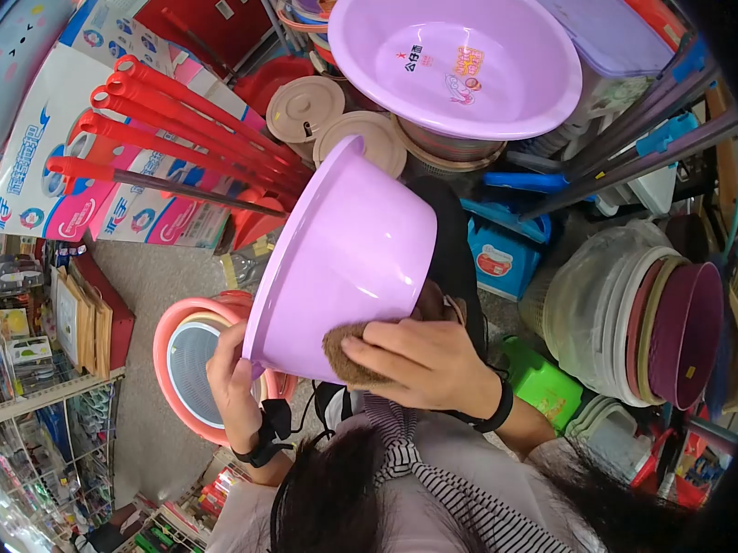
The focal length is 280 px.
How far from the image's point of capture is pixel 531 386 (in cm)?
58.5

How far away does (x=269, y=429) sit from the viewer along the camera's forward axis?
296 mm

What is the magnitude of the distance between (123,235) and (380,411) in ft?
2.240

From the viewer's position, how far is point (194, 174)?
22.12 inches

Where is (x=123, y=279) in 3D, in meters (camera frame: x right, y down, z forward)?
(-1.146, 0.018, 0.957)

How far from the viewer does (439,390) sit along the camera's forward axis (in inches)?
7.64

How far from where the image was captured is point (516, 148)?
57.2cm

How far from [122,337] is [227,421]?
1.175 metres

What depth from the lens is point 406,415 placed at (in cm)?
32.0

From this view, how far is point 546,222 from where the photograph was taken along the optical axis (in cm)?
69.2

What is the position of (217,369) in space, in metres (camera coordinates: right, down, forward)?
(-0.130, 0.083, 0.212)

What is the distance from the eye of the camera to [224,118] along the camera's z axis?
35.1 cm

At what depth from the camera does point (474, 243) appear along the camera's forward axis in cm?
79.2

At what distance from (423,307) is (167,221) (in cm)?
68.5

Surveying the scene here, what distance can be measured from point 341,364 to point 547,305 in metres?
0.532

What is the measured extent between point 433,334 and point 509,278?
0.703 meters

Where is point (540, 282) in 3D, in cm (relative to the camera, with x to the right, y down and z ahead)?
(49.0, 1.8, 69.6)
